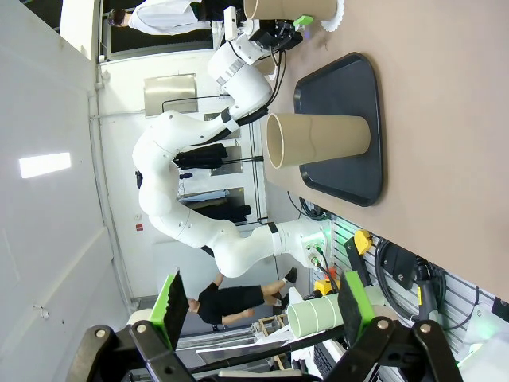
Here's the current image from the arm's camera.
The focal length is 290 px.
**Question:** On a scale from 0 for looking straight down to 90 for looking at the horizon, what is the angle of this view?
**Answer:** 78°

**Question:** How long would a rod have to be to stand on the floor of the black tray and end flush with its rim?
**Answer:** 1.2cm

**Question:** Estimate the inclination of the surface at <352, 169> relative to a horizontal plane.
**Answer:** 1°

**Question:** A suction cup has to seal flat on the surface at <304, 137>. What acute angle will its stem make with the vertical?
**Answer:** 84°

